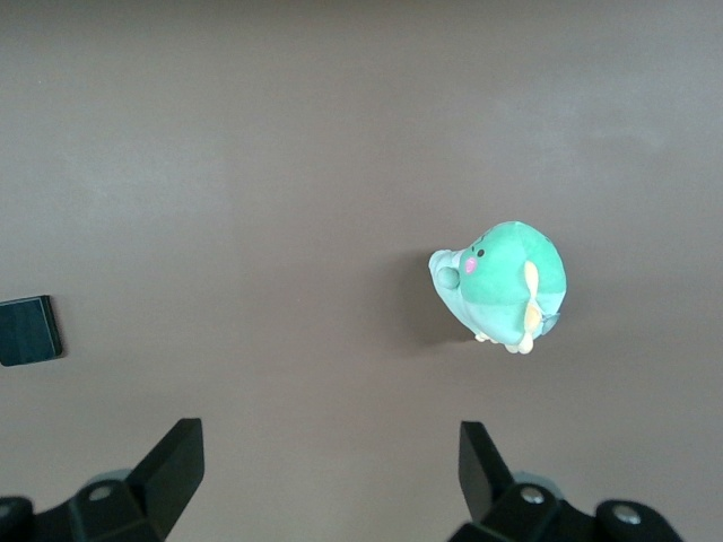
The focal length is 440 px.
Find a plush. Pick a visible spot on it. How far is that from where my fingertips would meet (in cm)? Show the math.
Where the fingertips would meet: pixel (335, 431), depth: about 16.4 cm
Plush: pixel (503, 285), depth: about 41.4 cm
Ahead = object depth - fingertip depth = 41.4 - 16.4 = 25.0 cm
Right of the fingertips: about 14.3 cm
Down from the fingertips: about -4.8 cm
Total distance = sqrt(ahead^2 + right^2 + down^2) = sqrt(25.0^2 + 14.3^2 + (-4.8)^2) = 29.2 cm
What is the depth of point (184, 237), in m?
0.570
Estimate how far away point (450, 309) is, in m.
0.595
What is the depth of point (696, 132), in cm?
57.9
